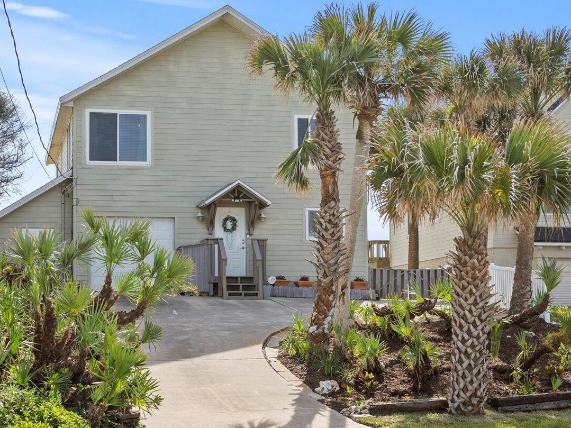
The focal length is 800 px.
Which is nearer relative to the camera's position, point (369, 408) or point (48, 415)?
point (48, 415)

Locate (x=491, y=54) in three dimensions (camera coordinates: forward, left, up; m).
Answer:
(18.61, -4.74, 3.67)

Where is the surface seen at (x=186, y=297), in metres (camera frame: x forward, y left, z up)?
(21.28, 2.66, -2.22)

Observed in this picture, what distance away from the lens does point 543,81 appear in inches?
725

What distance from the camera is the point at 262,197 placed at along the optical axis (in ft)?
74.2

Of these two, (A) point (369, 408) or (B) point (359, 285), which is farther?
(B) point (359, 285)

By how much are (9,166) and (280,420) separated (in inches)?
869

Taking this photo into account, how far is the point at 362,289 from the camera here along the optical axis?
22.9 metres

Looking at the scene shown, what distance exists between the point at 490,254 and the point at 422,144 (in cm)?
1572

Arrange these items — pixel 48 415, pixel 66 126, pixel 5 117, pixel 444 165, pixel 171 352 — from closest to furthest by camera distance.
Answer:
pixel 48 415, pixel 444 165, pixel 171 352, pixel 66 126, pixel 5 117

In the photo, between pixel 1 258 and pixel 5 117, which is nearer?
pixel 1 258

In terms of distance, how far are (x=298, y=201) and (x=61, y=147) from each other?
10411 millimetres

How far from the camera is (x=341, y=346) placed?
14.0 meters

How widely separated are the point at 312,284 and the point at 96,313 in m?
12.7

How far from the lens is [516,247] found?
86.6ft

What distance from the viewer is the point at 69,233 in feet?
72.6

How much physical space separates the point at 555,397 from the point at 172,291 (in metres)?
6.39

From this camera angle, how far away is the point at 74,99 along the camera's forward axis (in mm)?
21921

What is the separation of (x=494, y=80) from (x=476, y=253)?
23.6 feet

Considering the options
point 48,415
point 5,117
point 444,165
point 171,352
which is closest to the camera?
point 48,415

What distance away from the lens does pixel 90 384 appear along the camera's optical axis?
32.9 feet

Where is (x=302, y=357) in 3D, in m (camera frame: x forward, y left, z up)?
(14.36, -0.30, -2.58)

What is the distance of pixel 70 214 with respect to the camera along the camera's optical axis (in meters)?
22.2
